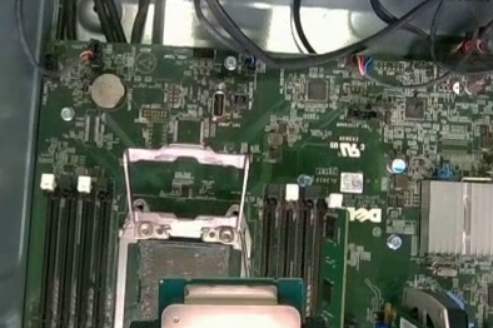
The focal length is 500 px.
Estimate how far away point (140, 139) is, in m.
0.29
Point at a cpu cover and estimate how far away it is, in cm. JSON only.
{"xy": [185, 153], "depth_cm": 24.4}
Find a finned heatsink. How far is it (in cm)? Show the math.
Location: (459, 217)
Edge pixels: (462, 256), (464, 182)
Apparent span = sqrt((464 - 462)^2 + (256 - 182)^2) = 74 px
Physical span: about 4.1 cm
Distance from the camera = focal length * physical span / apparent span = 500 * 4.1 / 74 = 27.7 cm
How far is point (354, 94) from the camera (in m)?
0.29
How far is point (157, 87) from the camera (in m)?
0.29
